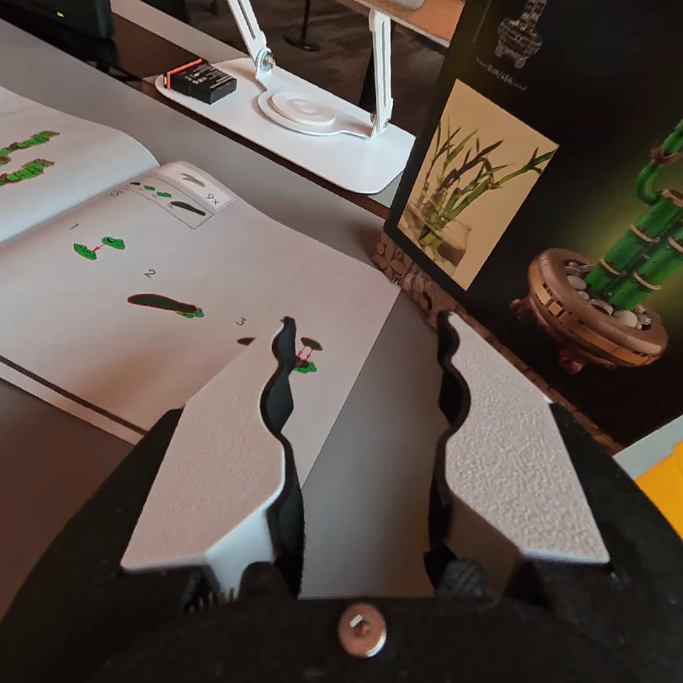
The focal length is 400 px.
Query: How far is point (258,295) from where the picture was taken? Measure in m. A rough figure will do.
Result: Roughly 0.24 metres.
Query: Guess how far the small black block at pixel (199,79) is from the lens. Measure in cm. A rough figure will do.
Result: Roughly 37 centimetres.
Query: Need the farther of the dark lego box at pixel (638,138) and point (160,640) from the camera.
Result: The dark lego box at pixel (638,138).
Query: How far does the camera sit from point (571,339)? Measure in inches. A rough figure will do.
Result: Roughly 7 inches.
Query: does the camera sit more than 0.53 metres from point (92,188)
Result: Nope.
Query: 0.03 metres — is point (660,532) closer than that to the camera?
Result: Nope.
